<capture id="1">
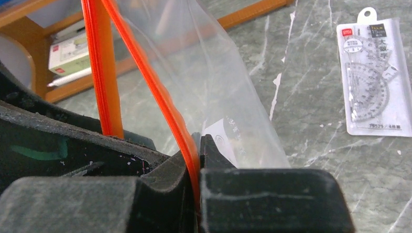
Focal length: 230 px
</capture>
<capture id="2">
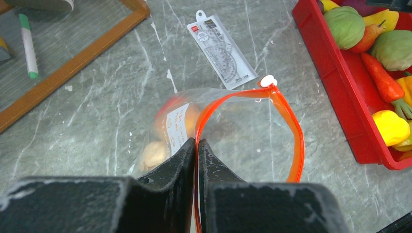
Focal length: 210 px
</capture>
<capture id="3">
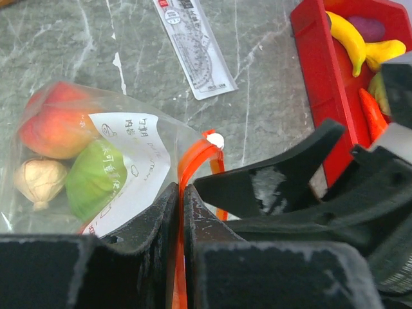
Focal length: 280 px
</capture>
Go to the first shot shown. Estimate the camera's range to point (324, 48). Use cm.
34 cm
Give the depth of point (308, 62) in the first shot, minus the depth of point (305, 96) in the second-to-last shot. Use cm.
-13 cm
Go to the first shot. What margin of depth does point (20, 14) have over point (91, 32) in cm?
21 cm
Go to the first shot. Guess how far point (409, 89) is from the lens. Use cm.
29 cm
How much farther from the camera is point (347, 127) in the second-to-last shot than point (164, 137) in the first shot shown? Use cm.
8 cm
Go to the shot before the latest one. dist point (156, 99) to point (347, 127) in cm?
40 cm
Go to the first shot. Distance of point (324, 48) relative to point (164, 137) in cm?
28 cm
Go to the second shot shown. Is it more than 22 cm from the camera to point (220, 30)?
Yes
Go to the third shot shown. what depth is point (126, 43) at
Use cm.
38 cm
